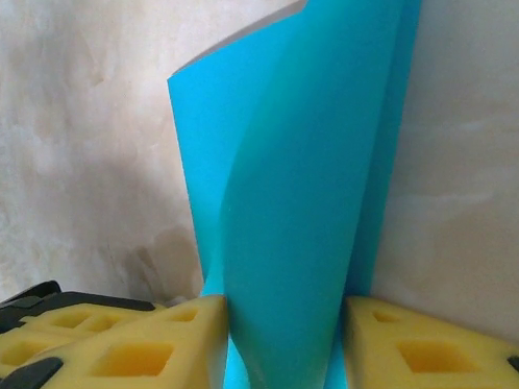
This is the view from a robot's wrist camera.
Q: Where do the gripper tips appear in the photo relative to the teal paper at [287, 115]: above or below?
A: below
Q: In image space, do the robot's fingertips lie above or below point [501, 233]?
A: below
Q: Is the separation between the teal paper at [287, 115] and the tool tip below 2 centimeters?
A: no
